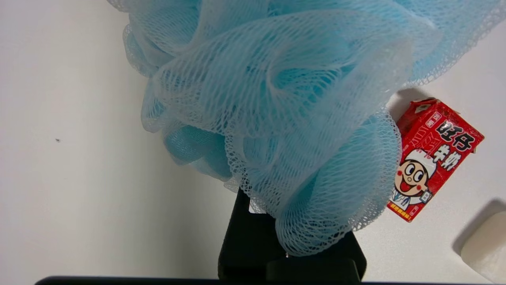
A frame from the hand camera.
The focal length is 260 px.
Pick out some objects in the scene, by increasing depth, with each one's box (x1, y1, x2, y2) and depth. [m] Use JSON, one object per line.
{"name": "red milk carton", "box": [387, 98, 484, 222], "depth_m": 0.195}
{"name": "white soap bar", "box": [461, 211, 506, 284], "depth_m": 0.230}

